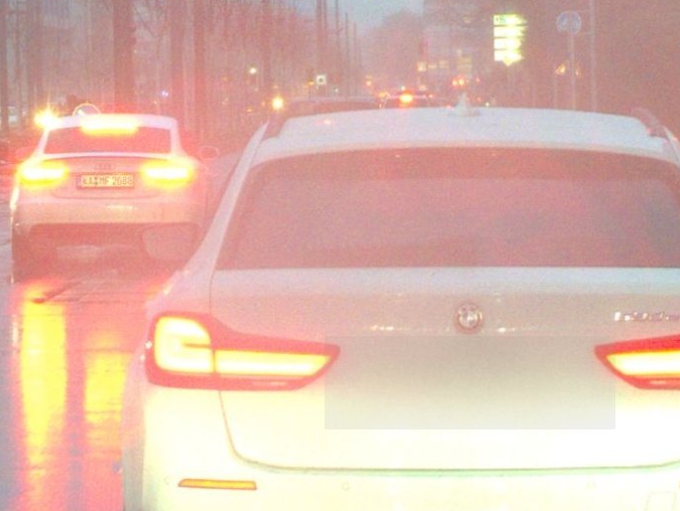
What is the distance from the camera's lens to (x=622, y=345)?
800 cm

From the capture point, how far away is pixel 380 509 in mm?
7999

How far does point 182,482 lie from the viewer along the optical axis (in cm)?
809

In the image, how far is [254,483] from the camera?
802cm

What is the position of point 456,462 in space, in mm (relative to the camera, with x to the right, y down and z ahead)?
(273, 484, 8034)

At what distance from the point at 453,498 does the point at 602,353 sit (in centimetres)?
49

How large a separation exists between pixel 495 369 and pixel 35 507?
113 cm

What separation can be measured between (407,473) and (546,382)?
0.39 m

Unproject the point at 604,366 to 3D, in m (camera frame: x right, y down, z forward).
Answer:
(0.62, 0.26, 8.00)

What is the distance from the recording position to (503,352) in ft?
26.3

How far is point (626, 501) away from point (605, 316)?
43 cm

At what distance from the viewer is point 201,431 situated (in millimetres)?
8077

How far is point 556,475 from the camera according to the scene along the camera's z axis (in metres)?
8.02

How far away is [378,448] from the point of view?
26.3ft

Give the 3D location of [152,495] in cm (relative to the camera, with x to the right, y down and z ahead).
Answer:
(-44, 56, 802)

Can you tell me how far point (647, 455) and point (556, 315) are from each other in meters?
0.39

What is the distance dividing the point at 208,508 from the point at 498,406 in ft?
2.37

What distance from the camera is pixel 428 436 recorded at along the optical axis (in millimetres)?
8043
